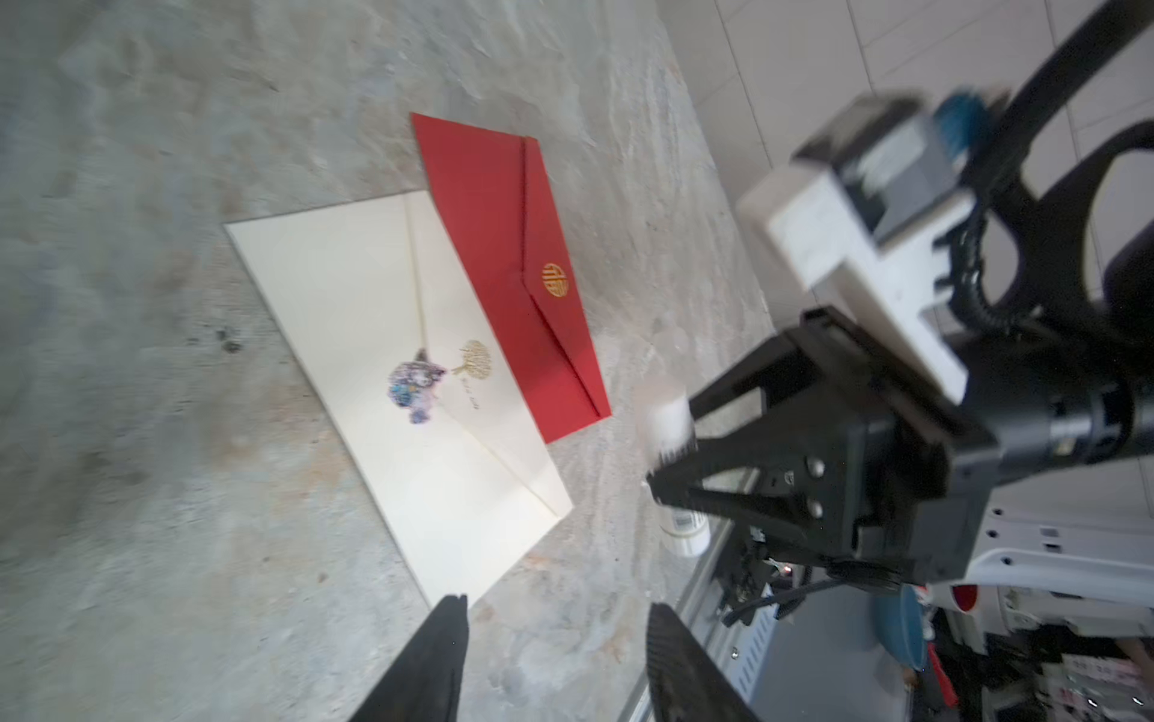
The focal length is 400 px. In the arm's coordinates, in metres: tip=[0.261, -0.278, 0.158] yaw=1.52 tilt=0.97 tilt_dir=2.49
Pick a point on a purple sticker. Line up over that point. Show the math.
Purple sticker: pixel (415, 384)
Going straight down, the gripper lands at: (364, 561)
Offset right in the image ≈ 0.016 m
Offset up in the image ≈ 0.088 m
Image right, in the arm's axes = (cos(yaw), sin(yaw)) = (cos(1.52), sin(1.52)) = (0.051, 0.999)
Image up, in the arm's axes = (-sin(yaw), cos(yaw)) = (-0.999, 0.051)
Move = offset right × image right + offset up × image up = 0.016 × (0.051, 0.999) + 0.088 × (-0.999, 0.051) = (-0.087, 0.020) m
New position = tip + move = (0.261, -0.278) + (-0.087, 0.020) = (0.174, -0.258) m
Distance to move = √((-0.087)² + 0.020²) = 0.089 m
Already lined up (within 0.02 m)? 0.089 ≥ 0.02, so no
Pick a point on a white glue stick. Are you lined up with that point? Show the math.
White glue stick: pixel (671, 425)
Going straight down, the gripper lands at: (364, 561)
Offset right in the image ≈ 0.076 m
Offset up in the image ≈ 0.054 m
Image right, in the arm's axes = (cos(yaw), sin(yaw)) = (cos(1.52), sin(1.52)) = (0.051, 0.999)
Image up, in the arm's axes = (-sin(yaw), cos(yaw)) = (-0.999, 0.051)
Move = offset right × image right + offset up × image up = 0.076 × (0.051, 0.999) + 0.054 × (-0.999, 0.051) = (-0.050, 0.079) m
New position = tip + move = (0.261, -0.278) + (-0.050, 0.079) = (0.211, -0.199) m
Distance to move = √((-0.050)² + 0.079²) = 0.093 m
Lined up (within 0.02 m)? 0.093 ≥ 0.02, so no
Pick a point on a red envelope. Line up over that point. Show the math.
Red envelope: pixel (505, 262)
Going straight down, the gripper lands at: (364, 561)
Offset right in the image ≈ 0.071 m
Offset up in the image ≈ 0.182 m
Image right, in the arm's axes = (cos(yaw), sin(yaw)) = (cos(1.52), sin(1.52)) = (0.051, 0.999)
Image up, in the arm's axes = (-sin(yaw), cos(yaw)) = (-0.999, 0.051)
Move = offset right × image right + offset up × image up = 0.071 × (0.051, 0.999) + 0.182 × (-0.999, 0.051) = (-0.178, 0.080) m
New position = tip + move = (0.261, -0.278) + (-0.178, 0.080) = (0.083, -0.198) m
Distance to move = √((-0.178)² + 0.080²) = 0.195 m
Already lined up (within 0.02 m)? 0.195 ≥ 0.02, so no
